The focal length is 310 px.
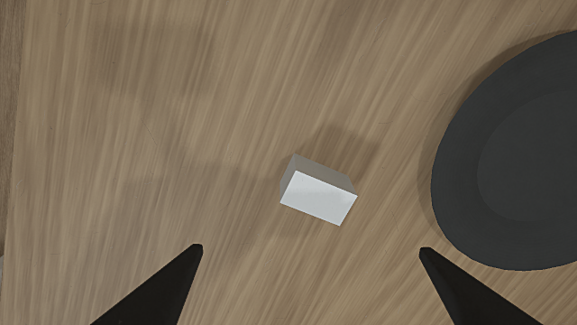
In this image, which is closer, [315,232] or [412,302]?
[315,232]

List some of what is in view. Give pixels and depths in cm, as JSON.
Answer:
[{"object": "plate", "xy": [514, 163], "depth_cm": 21.7}, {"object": "block", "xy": [316, 190], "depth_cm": 19.2}]

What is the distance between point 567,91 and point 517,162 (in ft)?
0.17

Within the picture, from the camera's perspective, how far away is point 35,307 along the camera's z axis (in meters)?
0.26

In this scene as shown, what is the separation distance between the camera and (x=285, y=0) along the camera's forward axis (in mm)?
180

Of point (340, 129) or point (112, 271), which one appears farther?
point (112, 271)

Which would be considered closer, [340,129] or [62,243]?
[340,129]

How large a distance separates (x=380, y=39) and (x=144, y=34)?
143mm

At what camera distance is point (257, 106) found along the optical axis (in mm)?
203

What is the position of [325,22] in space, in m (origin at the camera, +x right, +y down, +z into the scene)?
(0.022, -0.084, 0.185)

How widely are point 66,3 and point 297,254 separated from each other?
0.23 m

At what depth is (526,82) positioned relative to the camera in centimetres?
18.9

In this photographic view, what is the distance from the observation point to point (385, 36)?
189 mm

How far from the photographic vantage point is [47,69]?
0.19 m

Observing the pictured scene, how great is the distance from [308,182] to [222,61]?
9.2cm

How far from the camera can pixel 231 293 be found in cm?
26.2

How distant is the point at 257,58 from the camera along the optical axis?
19.2cm

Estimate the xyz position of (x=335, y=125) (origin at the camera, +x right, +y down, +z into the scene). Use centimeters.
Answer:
(3.2, -2.5, 20.9)
